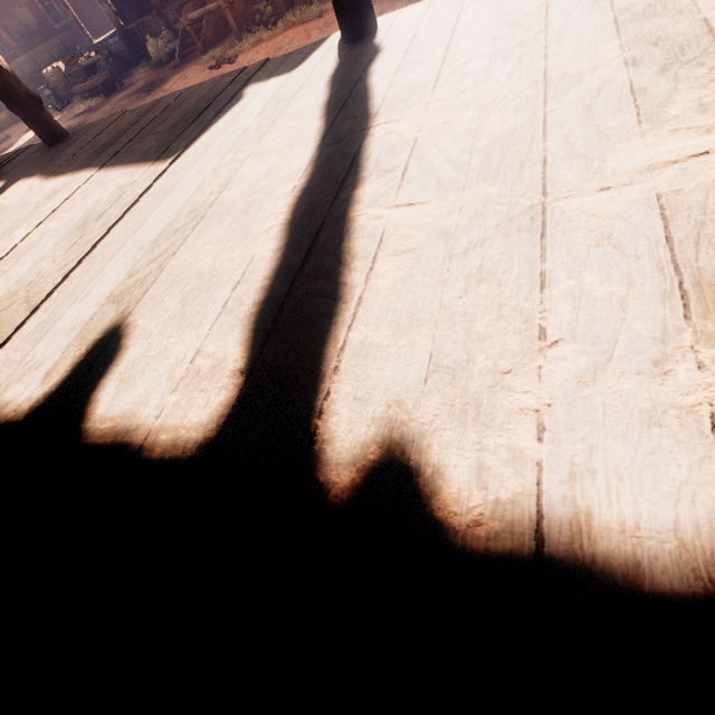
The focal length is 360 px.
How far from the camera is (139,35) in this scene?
504 inches

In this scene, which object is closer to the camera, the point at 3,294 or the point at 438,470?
the point at 438,470

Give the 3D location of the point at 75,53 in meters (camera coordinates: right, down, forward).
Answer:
(-11.41, -12.31, 14.46)

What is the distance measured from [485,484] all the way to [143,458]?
0.88 m

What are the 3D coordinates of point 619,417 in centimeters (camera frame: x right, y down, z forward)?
(49, 11, 66)

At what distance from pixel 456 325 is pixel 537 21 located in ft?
6.48

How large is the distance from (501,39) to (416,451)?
221 centimetres

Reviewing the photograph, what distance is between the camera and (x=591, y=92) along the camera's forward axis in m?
1.29

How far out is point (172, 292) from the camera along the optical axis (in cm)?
142

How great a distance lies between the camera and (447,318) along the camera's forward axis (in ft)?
3.05

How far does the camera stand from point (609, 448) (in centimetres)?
64

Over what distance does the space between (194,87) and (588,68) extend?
363 centimetres

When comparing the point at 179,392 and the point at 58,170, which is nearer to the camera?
the point at 179,392

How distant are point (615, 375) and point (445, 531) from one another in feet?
1.48

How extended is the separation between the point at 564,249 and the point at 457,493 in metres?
0.69

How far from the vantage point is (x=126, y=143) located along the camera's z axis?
3119 mm

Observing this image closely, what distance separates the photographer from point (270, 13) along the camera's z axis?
28.5 ft

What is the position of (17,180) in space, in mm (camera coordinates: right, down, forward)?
(-3567, -1856, 3748)

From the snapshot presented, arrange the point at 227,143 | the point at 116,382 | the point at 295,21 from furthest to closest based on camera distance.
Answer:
1. the point at 295,21
2. the point at 227,143
3. the point at 116,382

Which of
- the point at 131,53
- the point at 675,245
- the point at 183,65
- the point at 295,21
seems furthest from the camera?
the point at 131,53

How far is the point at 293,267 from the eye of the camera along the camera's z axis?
125 cm

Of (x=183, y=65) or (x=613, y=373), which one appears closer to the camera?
(x=613, y=373)

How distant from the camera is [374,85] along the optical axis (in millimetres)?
1998
